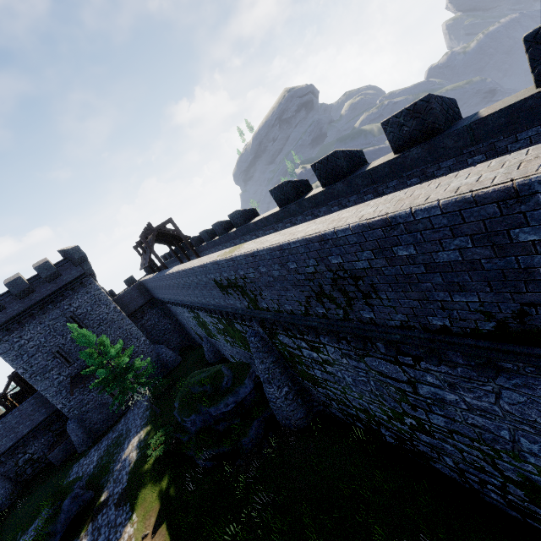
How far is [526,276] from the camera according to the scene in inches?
131

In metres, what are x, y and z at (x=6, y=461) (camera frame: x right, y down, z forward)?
(-26.46, 19.18, 27.09)

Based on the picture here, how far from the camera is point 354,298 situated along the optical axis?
594 cm

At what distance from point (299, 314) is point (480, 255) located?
532 cm

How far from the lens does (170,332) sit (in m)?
35.3

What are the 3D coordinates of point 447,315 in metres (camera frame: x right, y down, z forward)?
(2.94, 0.75, 4.49)

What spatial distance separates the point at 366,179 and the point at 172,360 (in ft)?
101

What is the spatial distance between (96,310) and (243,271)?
2664cm

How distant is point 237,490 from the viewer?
13547 millimetres

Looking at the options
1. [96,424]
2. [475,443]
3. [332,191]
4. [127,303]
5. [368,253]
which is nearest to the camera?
[368,253]

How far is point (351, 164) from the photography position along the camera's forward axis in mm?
9227

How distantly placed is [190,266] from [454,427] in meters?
11.8

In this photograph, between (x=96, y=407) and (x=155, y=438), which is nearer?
(x=155, y=438)

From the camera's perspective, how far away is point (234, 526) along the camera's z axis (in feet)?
40.1

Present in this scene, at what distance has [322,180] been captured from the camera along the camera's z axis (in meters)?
10.1

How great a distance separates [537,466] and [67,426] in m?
35.5

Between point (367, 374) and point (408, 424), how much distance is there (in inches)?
89.7

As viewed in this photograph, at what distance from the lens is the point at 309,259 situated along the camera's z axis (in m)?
6.17

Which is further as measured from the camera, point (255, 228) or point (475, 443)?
point (255, 228)

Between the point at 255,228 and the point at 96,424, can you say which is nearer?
the point at 255,228

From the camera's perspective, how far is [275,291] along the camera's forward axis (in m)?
8.48

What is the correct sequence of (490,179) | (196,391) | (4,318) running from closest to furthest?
(490,179)
(196,391)
(4,318)

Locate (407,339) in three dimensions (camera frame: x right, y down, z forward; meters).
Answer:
(2.88, 1.45, 5.70)
